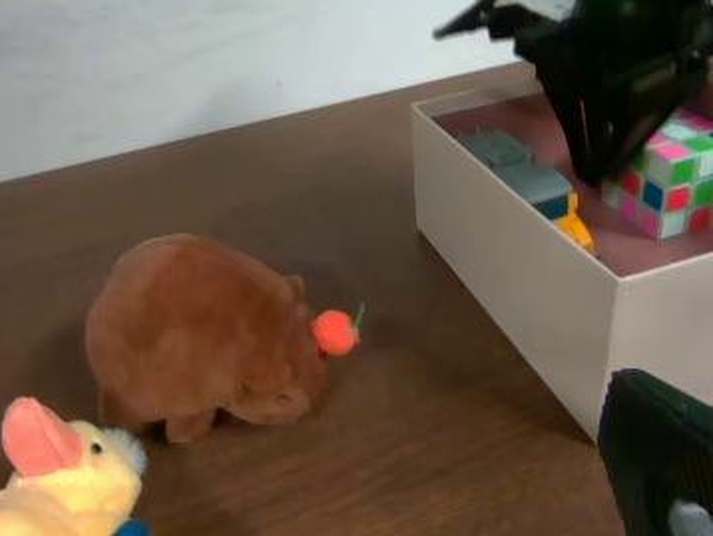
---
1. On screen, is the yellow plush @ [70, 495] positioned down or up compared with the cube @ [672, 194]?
down
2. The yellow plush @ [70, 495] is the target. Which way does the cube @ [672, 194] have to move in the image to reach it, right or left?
left
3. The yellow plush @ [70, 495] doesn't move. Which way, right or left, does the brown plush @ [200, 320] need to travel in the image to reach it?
left
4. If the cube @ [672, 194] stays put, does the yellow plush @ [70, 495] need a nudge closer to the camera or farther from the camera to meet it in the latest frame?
farther
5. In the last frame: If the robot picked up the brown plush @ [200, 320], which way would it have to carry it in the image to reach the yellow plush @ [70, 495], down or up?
down
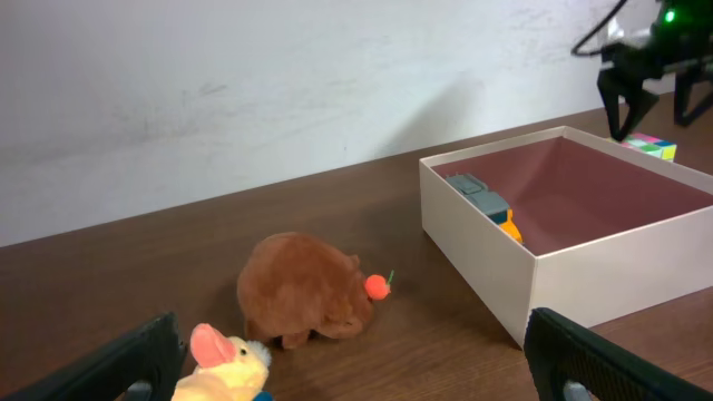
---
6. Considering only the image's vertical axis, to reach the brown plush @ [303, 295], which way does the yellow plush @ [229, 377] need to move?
up
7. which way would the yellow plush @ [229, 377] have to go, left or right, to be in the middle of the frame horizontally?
right
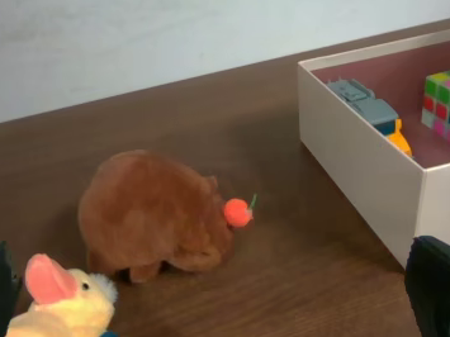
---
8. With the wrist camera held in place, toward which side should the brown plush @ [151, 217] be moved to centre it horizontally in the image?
right
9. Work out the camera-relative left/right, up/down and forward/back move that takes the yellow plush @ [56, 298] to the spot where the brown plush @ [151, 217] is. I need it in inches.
right: 2.0in, up: 1.6in, forward: 1.5in
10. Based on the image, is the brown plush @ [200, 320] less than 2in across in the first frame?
no
